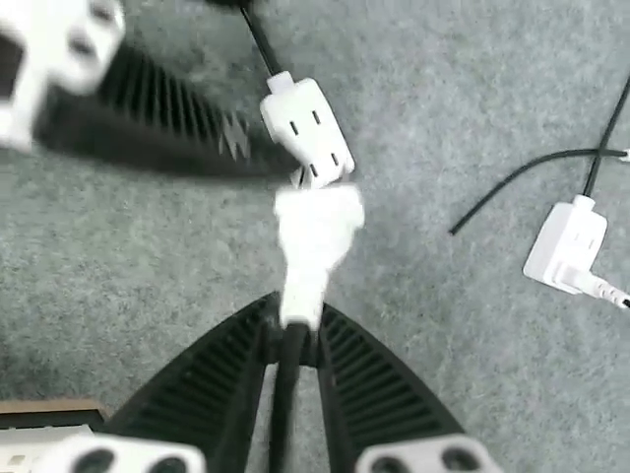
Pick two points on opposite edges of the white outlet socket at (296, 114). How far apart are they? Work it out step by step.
True size ≈ 5.5 cm
Opposite edges: (276, 74), (330, 182)
Size in pixels = √((330 - 276)² + (182 - 74)²) = 121 px
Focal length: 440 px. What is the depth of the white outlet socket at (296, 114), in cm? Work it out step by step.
Distance from the camera = focal length × true size / size in pixels = 440 × 5.5 / 121 = 20.0 cm
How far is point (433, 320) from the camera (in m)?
0.252
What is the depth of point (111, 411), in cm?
22.0
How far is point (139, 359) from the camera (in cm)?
21.8
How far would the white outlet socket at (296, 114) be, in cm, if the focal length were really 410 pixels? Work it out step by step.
Distance from the camera = focal length × true size / size in pixels = 410 × 5.5 / 121 = 18.6 cm
